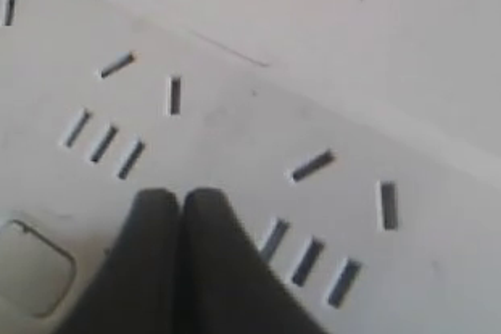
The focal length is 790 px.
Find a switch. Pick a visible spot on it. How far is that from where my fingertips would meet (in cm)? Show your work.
Where the fingertips would meet: pixel (162, 277), depth ≈ 12.0 cm
Switch: pixel (26, 268), depth ≈ 12.5 cm
Forward = object depth - fingertip depth = 12.5 - 12.0 = 0.5 cm
Right of the fingertips ≈ -2.1 cm
Down from the fingertips ≈ 0.0 cm
Straight-line distance = √(forward² + right² + down²) = √(0.5² + (-2.1)² + 0.0²) = 2.2 cm
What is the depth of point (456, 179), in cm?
11.9
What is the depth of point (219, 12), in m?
0.171
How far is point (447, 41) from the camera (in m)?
0.156
